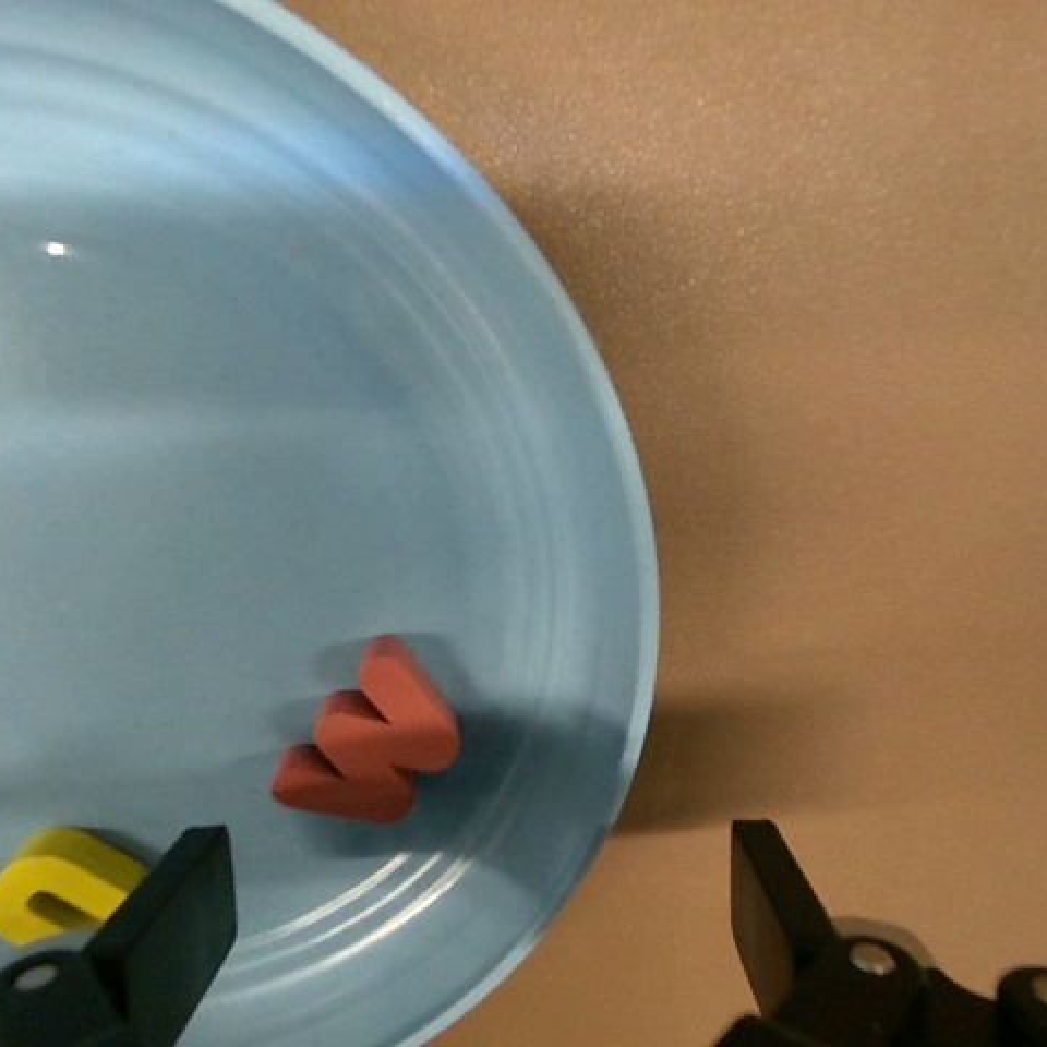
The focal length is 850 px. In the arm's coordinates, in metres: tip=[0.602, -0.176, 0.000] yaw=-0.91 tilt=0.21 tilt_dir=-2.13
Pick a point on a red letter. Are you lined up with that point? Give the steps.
Red letter: at (367, 764)
Going straight down, the gripper lands at: (484, 834)
Gap right in the picture ≈ -0.020 m
Gap up in the picture ≈ 0.021 m
Picture right, in the arm's axes = (cos(yaw), sin(yaw)) = (cos(-0.91), sin(-0.91)) = (0.614, -0.790)
Picture up, in the arm's axes = (-sin(yaw), cos(yaw)) = (0.790, 0.614)
Move = gap right × picture right + gap up × picture up = -0.020 × (0.614, -0.790) + 0.021 × (0.790, 0.614) = (0.004, 0.029) m
Goal = tip + move = (0.602, -0.176) + (0.004, 0.029) = (0.606, -0.147) m
Distance to move = √(0.004² + 0.029²) = 0.029 m
Lined up (within 0.02 m)? 0.029 ≥ 0.02, so no
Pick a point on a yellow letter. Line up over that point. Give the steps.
Yellow letter: at (57, 882)
Going straight down, the gripper lands at: (484, 834)
Gap right in the picture ≈ -0.078 m
Gap up in the picture ≈ -0.001 m
Picture right, in the arm's axes = (cos(yaw), sin(yaw)) = (cos(-0.91), sin(-0.91)) = (0.614, -0.790)
Picture up, in the arm's axes = (-sin(yaw), cos(yaw)) = (0.790, 0.614)
Move = gap right × picture right + gap up × picture up = -0.078 × (0.614, -0.790) + (-0.001) × (0.790, 0.614) = (-0.049, 0.061) m
Goal = tip + move = (0.602, -0.176) + (-0.049, 0.061) = (0.553, -0.115) m
Distance to move = √((-0.049)² + 0.061²) = 0.078 m
Lined up before moving (within 0.02 m)? 0.078 ≥ 0.02, so no
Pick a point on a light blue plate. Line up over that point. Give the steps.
Light blue plate: at (164, 393)
Going straight down, the gripper lands at: (484, 834)
Gap right in the picture ≈ -0.049 m
Gap up in the picture ≈ 0.086 m
Picture right, in the arm's axes = (cos(yaw), sin(yaw)) = (cos(-0.91), sin(-0.91)) = (0.614, -0.790)
Picture up, in the arm's axes = (-sin(yaw), cos(yaw)) = (0.790, 0.614)
Move = gap right × picture right + gap up × picture up = -0.049 × (0.614, -0.790) + 0.086 × (0.790, 0.614) = (0.038, 0.092) m
Goal = tip + move = (0.602, -0.176) + (0.038, 0.092) = (0.640, -0.084) m
Distance to move = √(0.038² + 0.092²) = 0.100 m
Lined up before moving (within 0.02 m)? 0.100 ≥ 0.02, so no
